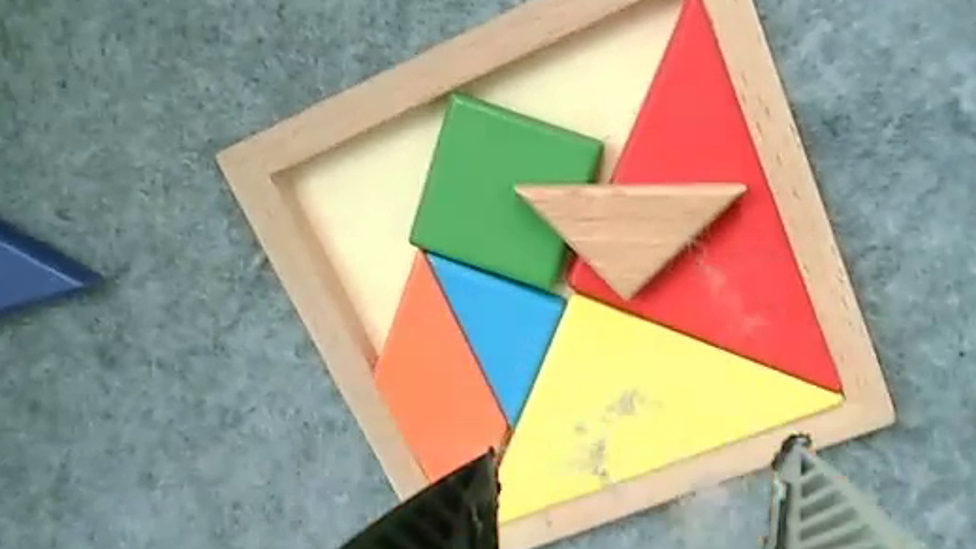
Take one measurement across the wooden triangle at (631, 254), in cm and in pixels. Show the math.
Physical size: about 2.5 cm
Endpoints: (631, 185), (631, 298)
Apparent size = 298 - 185 = 113 px
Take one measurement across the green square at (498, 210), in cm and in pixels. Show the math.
Physical size: about 3.6 cm
Endpoints: (478, 270), (531, 117)
Apparent size = sqrt((531 - 478)^2 + (270 - 117)^2) = 162 px
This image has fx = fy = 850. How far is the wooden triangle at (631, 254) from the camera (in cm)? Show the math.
Distance from the camera = focal length * physical size / apparent size = 850 * 2.5 / 113 = 18.8 cm
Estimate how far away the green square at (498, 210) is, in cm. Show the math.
Distance from the camera = focal length * physical size / apparent size = 850 * 3.6 / 162 = 18.9 cm
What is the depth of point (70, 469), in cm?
23.3
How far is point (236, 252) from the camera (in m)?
0.210
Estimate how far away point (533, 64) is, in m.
0.186
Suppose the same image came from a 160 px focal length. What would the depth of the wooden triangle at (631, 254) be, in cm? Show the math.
Distance from the camera = focal length * physical size / apparent size = 160 * 2.5 / 113 = 3.5 cm
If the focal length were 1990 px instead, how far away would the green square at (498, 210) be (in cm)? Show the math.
Distance from the camera = focal length * physical size / apparent size = 1990 * 3.6 / 162 = 44.2 cm
